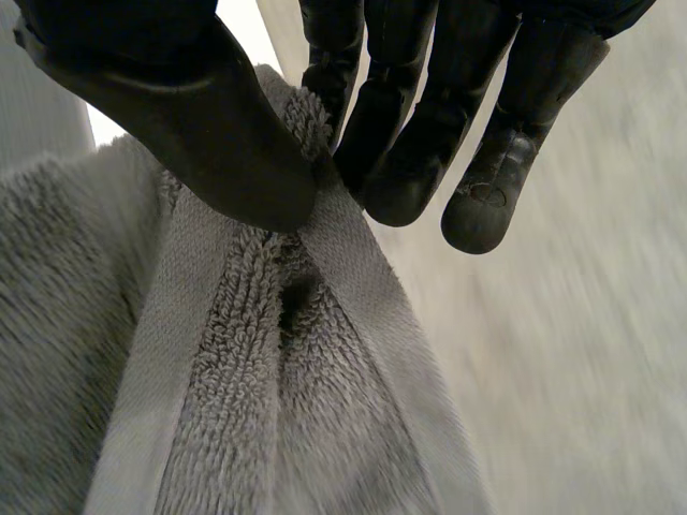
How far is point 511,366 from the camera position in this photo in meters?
0.547

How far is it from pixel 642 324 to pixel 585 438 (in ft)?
0.501

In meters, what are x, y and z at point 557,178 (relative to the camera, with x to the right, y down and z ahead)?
(0.276, -0.095, 0.532)

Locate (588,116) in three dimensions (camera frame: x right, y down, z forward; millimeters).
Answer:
(309, -171, 519)

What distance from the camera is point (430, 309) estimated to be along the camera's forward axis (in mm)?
598

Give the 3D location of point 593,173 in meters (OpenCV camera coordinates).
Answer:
(0.311, -0.099, 0.515)

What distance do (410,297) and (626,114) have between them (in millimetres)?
351

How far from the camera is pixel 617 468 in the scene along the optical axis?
0.492 m

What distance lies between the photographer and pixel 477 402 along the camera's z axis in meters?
0.564

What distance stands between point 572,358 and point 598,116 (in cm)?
30.0

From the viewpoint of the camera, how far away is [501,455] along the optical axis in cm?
54.7

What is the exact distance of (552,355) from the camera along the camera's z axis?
0.527 metres

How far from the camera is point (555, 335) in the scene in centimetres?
52.6

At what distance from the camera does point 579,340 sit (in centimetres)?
51.5

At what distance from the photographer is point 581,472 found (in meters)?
0.507

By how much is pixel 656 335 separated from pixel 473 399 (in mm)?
227

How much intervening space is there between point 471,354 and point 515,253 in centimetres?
14.7

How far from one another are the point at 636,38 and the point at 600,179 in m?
0.172
